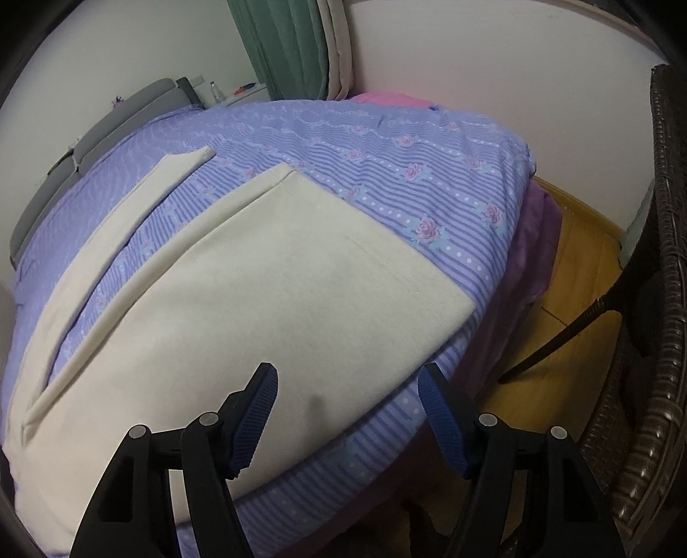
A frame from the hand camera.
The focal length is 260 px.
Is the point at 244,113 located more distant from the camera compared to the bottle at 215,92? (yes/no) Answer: no
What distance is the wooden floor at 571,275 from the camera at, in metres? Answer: 0.703
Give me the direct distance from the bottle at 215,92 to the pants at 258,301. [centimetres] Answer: 233.1
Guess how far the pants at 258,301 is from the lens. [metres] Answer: 0.183
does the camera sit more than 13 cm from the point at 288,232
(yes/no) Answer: yes
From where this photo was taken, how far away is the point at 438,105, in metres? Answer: 0.311
